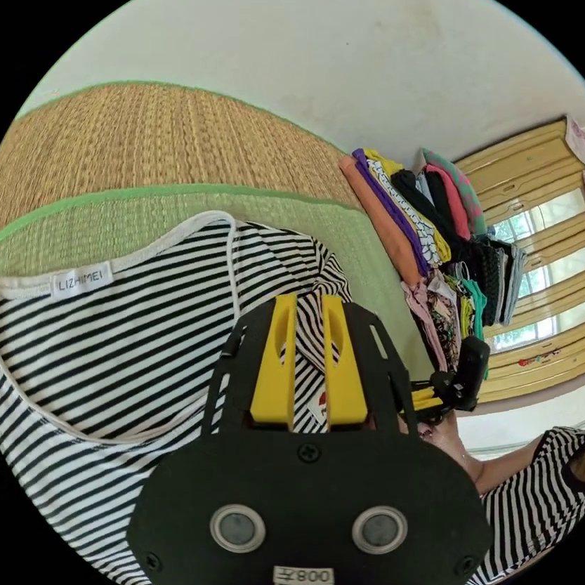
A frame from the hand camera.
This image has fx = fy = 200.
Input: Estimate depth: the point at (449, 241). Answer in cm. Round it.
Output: 46 cm
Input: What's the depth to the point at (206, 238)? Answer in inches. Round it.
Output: 9 in
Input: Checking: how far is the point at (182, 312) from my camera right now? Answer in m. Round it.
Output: 0.18 m
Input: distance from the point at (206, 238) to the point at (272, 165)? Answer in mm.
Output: 232 mm
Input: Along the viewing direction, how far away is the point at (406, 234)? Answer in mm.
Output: 521 mm
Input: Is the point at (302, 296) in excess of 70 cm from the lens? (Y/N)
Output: N
